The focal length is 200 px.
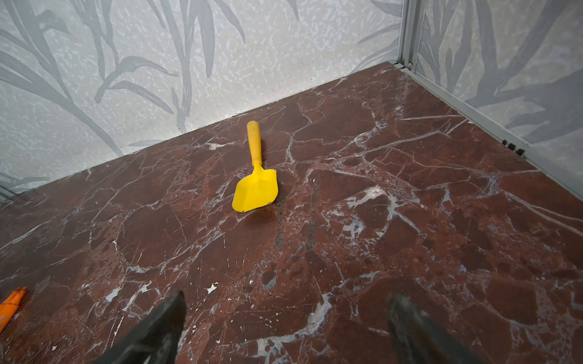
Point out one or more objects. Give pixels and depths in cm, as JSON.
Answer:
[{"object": "yellow shovel", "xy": [257, 189], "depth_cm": 32.0}]

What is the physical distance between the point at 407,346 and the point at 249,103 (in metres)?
0.55

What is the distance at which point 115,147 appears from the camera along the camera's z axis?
582mm

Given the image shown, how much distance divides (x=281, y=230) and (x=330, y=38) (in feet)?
1.44

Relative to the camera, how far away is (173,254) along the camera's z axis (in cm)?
30.1

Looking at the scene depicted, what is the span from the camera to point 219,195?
0.35 m

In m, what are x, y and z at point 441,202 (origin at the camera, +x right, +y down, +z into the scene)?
(0.184, 0.021, 0.240)

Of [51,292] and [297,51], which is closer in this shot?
[51,292]

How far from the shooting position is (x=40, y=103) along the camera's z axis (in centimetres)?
48.4

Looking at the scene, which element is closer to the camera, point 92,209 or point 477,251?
point 477,251

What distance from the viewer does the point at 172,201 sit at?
378 millimetres

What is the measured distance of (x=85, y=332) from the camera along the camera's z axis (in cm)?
26.3

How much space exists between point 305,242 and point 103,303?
0.29 metres

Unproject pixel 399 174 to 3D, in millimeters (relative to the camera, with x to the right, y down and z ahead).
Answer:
(157, -12, 279)

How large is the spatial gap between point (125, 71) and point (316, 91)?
0.44m

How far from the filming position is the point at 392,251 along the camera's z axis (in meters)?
0.22

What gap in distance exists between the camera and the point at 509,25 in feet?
0.96

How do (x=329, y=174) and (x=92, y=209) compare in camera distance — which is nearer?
(x=329, y=174)
